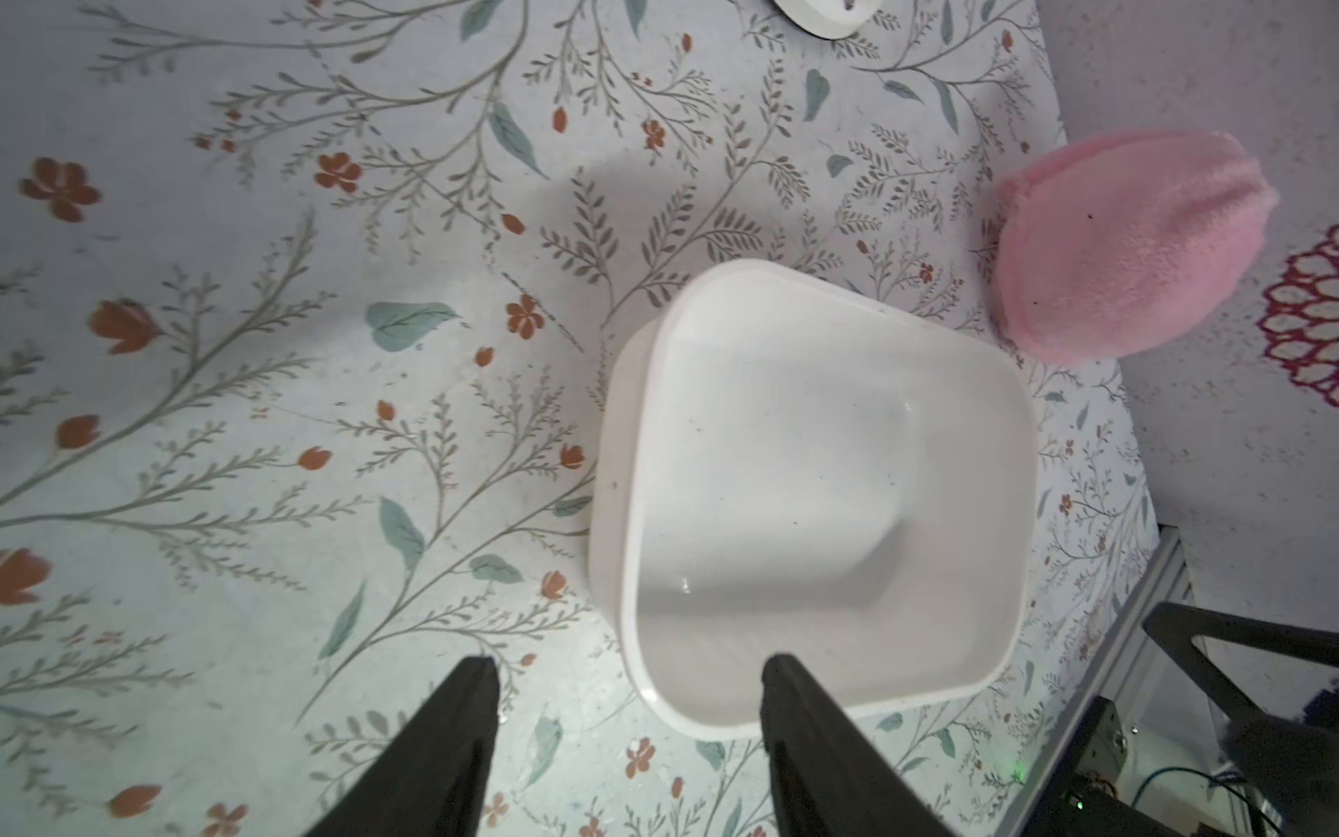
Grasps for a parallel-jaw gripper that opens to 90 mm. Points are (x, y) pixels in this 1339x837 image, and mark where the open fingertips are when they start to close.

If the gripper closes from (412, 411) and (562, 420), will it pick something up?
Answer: No

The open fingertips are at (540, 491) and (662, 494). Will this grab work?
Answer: Yes

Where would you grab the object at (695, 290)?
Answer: [[847, 376], [853, 283]]

